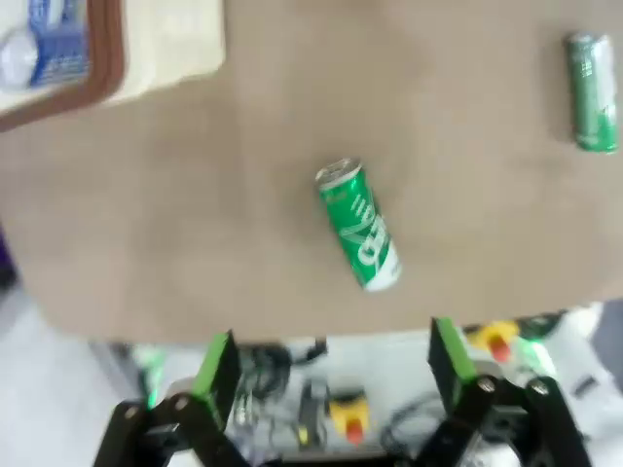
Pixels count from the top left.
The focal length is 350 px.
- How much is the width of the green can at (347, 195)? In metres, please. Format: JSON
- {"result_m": 0.046}
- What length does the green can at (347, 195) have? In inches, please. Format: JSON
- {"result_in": 5.6}
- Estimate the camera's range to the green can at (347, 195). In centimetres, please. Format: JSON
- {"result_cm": 31.5}
